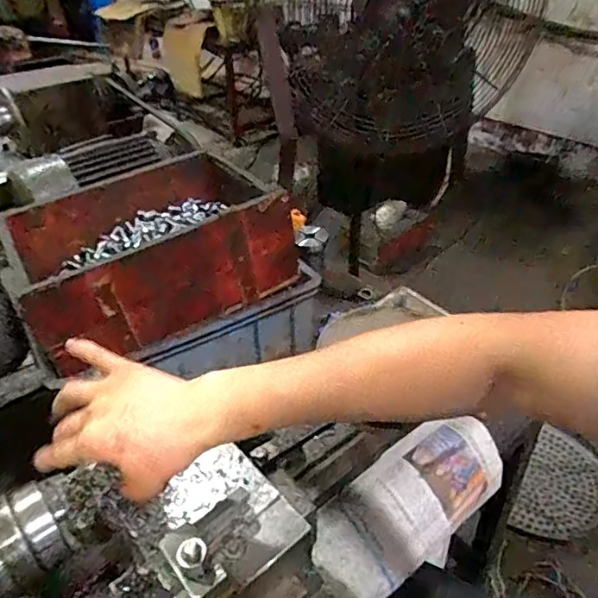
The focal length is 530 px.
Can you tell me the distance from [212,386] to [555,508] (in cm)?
133.8

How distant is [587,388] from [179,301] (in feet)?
1.693

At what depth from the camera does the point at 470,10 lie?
1.623m

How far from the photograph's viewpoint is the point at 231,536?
43.1 cm

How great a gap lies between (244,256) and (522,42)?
2233 millimetres

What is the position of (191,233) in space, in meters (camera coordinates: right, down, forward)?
(-0.134, -0.083, 0.668)

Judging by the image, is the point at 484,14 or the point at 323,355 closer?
the point at 323,355

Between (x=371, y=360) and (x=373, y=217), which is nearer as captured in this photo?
(x=371, y=360)

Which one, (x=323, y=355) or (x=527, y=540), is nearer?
(x=323, y=355)

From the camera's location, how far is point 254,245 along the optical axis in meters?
0.721

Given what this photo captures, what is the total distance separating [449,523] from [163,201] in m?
0.638

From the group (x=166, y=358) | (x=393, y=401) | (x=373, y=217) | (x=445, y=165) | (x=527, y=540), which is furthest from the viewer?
(x=445, y=165)

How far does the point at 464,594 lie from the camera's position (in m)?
0.618

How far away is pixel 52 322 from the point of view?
61.6 centimetres

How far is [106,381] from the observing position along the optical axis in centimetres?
40.5

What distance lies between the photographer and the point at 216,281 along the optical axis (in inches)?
28.44

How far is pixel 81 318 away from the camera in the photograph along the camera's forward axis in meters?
0.631

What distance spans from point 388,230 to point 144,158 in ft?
4.965

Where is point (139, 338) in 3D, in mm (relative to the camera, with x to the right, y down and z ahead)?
(-204, 50, 688)

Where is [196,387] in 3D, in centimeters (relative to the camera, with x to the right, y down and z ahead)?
(-7.5, 6.5, 39.1)

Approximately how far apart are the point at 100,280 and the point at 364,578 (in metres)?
0.449

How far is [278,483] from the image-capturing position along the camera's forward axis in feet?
1.741

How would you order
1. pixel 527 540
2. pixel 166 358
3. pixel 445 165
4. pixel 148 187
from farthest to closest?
1. pixel 445 165
2. pixel 527 540
3. pixel 148 187
4. pixel 166 358
